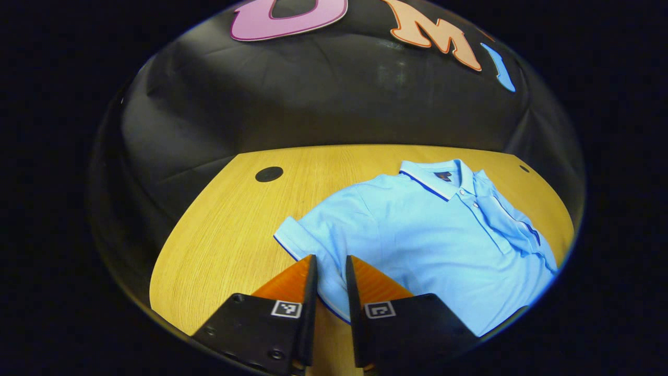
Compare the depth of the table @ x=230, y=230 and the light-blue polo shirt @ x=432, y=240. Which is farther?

It would be the table.

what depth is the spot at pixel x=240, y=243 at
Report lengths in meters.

Its depth is about 0.165 meters.

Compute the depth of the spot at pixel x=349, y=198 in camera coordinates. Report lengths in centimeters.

Close to 20.8 centimeters.

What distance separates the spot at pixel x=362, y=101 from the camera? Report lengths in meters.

Somewhere near 0.307 meters.

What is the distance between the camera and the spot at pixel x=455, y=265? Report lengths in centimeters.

Looks like 11.9 centimeters.

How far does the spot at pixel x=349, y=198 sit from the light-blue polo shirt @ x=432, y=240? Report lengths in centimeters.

Around 11.6 centimeters, point to point.

